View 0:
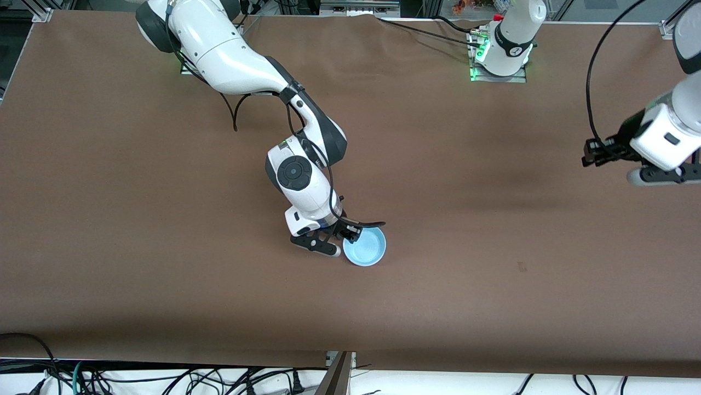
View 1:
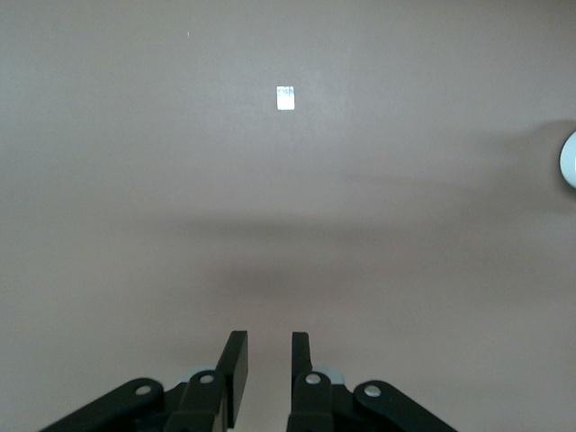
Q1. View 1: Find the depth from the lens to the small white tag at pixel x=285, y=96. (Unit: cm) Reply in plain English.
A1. 49.9 centimeters.

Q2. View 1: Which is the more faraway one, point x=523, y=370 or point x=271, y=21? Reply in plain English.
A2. Point x=523, y=370 sits farther back.

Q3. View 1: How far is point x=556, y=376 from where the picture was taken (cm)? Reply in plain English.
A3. It's about 60.4 centimeters away.

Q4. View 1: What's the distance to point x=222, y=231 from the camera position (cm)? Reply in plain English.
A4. Roughly 54.4 centimeters.

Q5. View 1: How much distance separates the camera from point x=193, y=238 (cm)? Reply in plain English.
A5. Somewhere near 54.5 centimeters.

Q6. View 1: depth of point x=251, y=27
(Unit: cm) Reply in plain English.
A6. Looks like 48.1 centimeters.

